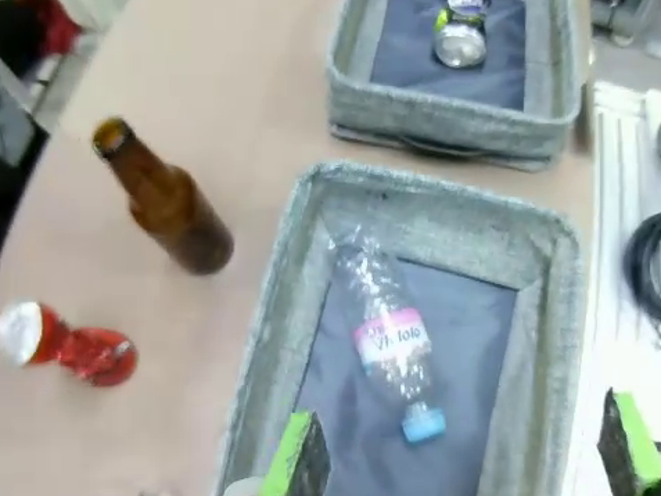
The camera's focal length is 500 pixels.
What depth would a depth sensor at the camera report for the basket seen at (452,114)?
39.3cm.
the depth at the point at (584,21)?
52.7cm from the camera.
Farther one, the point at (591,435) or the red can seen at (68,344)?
The point at (591,435) sits farther back.
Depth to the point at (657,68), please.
That's 152.1cm.
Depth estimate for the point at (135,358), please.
Somewhere near 41.5cm.
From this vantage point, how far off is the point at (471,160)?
Depth: 46.2cm.
